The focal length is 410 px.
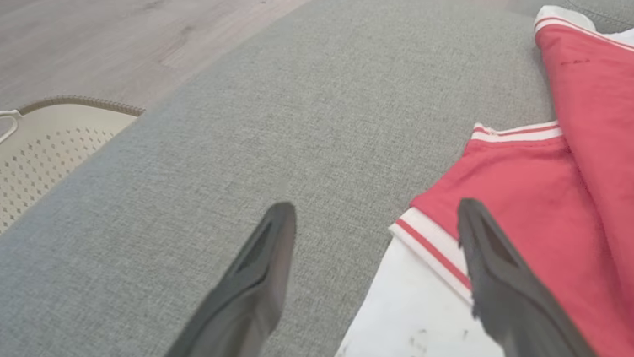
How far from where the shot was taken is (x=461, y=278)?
173 mm

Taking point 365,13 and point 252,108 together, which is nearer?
point 252,108

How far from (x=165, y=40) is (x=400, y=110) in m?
0.94

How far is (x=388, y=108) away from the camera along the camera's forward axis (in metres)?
0.26

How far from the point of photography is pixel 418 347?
0.519 ft

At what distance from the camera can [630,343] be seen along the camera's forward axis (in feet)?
0.49

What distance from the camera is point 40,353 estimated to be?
0.17 metres

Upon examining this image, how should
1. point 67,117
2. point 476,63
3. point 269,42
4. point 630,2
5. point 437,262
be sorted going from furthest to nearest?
point 67,117, point 630,2, point 269,42, point 476,63, point 437,262

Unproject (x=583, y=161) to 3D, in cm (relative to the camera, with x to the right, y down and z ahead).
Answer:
(13.9, -0.9, 19.8)

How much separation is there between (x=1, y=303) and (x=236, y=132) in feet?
0.44

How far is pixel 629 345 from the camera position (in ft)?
0.48

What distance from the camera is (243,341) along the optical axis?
7.4cm

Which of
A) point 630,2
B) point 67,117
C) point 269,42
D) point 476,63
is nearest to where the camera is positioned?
point 476,63

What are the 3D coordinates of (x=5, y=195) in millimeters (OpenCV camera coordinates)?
(-421, 23, 607)

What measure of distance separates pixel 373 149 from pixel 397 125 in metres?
0.03

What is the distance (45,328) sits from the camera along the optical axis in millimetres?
182

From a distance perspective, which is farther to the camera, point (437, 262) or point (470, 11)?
point (470, 11)

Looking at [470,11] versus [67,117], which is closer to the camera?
[470,11]

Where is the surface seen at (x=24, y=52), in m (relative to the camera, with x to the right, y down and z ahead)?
(-0.644, -0.279, 0.983)

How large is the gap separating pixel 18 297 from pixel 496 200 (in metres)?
0.22

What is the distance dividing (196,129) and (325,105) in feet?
0.26

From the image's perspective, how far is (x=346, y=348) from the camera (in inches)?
6.34

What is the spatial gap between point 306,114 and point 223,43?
86.9 centimetres
